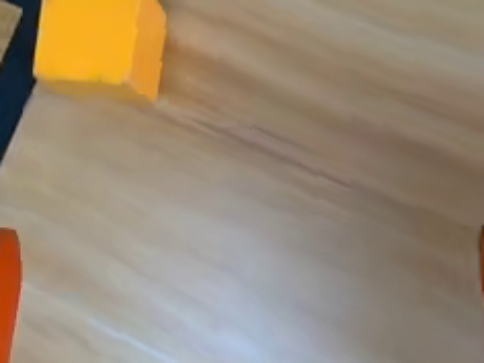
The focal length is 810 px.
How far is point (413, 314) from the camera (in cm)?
32.1
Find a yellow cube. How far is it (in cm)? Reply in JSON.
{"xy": [99, 29], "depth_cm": 31.0}
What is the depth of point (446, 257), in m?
0.319
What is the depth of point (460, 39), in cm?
32.0
